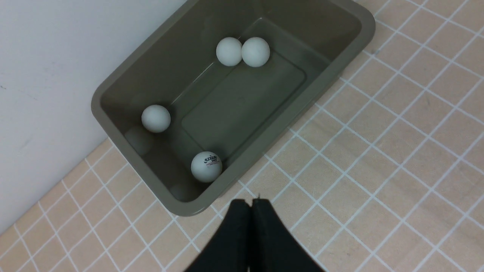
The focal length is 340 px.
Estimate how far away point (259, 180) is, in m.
0.43
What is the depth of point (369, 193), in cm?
39.2
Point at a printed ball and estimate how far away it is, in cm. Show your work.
Location: (205, 167)
Edge pixels: (195, 178), (217, 155)
Span in the image = sqrt((217 - 195)**2 + (178 - 155)**2) = 32 px
Real span ~ 3.9 cm
Distance from the camera = focal length * real span / span in the image = 340 * 3.9 / 32 = 41.4 cm
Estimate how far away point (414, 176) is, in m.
0.39
